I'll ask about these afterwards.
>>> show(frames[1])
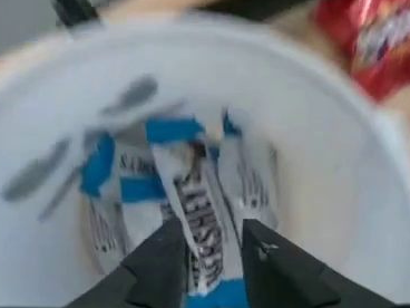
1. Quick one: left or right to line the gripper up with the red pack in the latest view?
right
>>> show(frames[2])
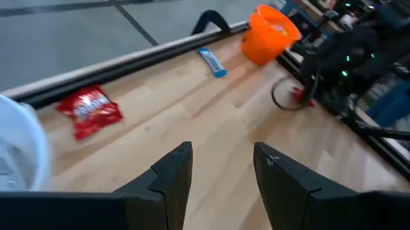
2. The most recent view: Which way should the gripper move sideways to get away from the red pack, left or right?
right
